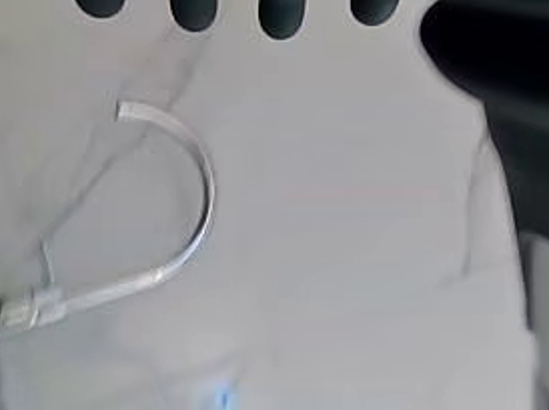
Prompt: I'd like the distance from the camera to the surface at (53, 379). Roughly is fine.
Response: 78 cm

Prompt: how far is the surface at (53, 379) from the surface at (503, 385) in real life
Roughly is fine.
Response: 60 cm

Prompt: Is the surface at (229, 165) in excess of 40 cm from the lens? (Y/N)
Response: Y

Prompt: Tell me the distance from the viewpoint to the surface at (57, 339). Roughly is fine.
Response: 79 cm

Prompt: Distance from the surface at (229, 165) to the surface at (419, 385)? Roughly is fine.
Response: 40 cm

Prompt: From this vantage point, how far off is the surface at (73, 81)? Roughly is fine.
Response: 86 cm

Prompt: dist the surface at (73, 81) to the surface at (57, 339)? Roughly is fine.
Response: 35 cm

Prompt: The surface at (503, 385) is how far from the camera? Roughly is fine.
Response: 89 cm

